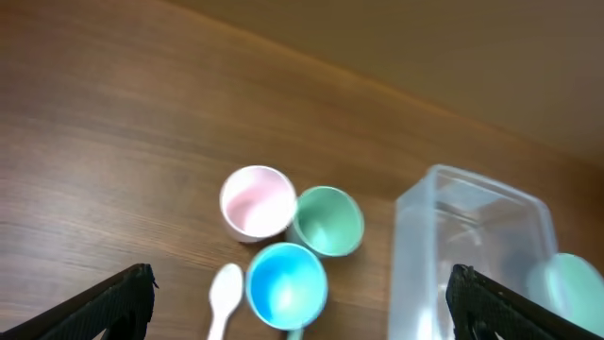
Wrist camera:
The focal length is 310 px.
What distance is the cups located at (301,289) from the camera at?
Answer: 31.9 centimetres
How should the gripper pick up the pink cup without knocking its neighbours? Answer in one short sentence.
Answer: Grip it gently by its rim on the side away from the other cups, then lift it straight up.
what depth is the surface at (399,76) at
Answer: 54.7 centimetres
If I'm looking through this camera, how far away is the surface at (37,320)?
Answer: 6.1 centimetres
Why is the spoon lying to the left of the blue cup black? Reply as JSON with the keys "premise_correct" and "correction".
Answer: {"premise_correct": false, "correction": "The spoon to the left of the blue cup is white, not black."}
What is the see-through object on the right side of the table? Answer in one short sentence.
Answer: It is a clear, open plastic container or bin.
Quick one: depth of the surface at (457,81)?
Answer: 53.3 centimetres
